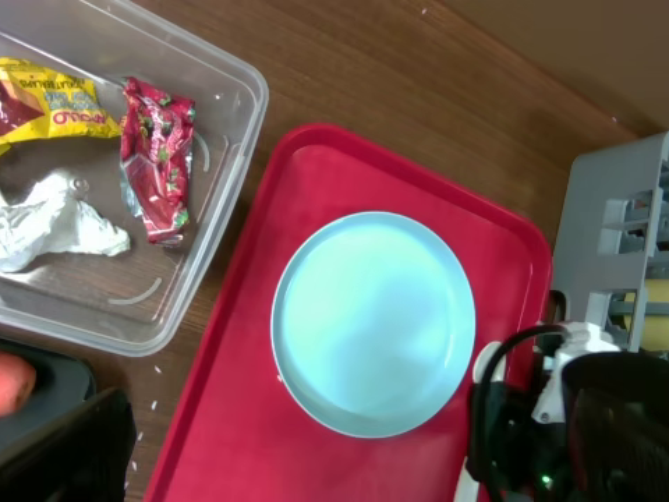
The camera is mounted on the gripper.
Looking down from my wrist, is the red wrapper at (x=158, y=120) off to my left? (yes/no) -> yes
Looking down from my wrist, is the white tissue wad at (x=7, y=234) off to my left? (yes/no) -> yes
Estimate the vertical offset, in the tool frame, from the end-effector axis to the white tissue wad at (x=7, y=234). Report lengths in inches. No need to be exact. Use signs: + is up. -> -2
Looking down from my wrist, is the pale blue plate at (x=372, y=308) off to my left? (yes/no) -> no
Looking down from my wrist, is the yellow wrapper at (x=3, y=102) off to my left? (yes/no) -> yes
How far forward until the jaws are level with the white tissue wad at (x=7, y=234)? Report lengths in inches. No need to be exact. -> 8
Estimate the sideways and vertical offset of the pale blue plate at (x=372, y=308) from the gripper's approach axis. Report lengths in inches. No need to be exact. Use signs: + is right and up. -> (1, -6)
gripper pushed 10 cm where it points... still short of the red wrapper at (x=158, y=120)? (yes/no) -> yes
